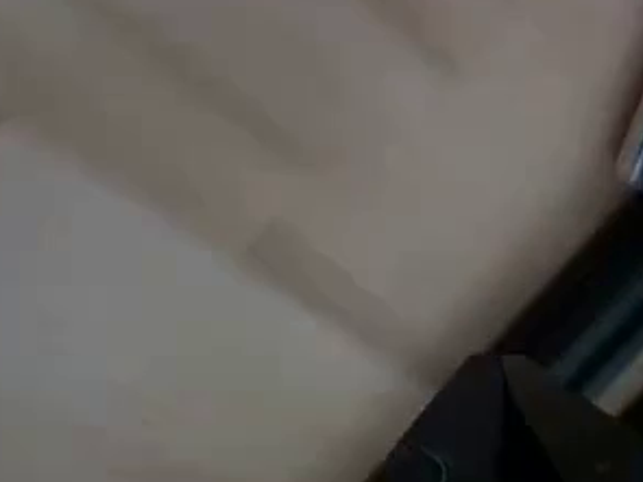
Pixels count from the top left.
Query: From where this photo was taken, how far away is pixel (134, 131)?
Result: Around 13.9 centimeters.
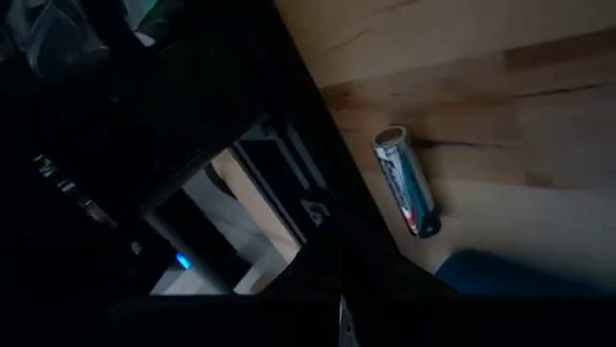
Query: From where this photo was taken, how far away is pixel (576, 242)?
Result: Around 10.0 centimeters.
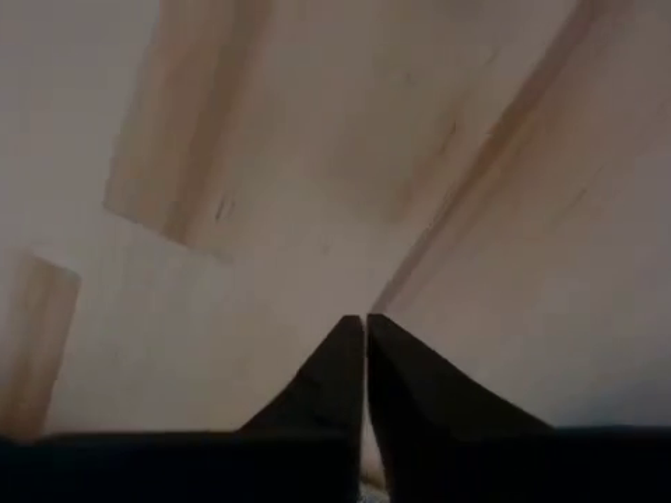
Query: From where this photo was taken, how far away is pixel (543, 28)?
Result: Around 11.5 centimeters.
